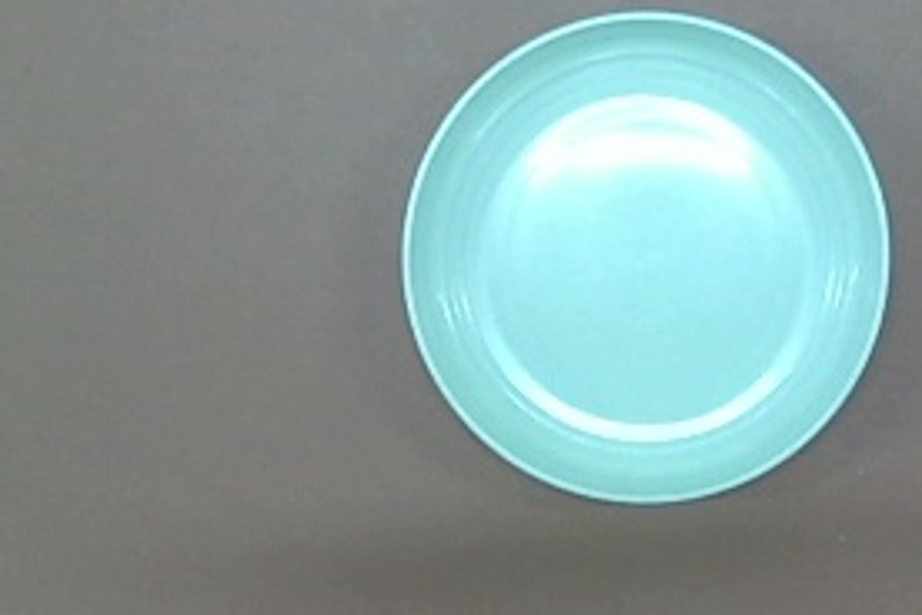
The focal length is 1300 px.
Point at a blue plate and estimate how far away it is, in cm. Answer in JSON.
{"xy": [643, 235], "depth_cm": 54.2}
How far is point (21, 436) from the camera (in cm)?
56.4
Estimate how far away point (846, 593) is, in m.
0.568
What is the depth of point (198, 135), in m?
0.545
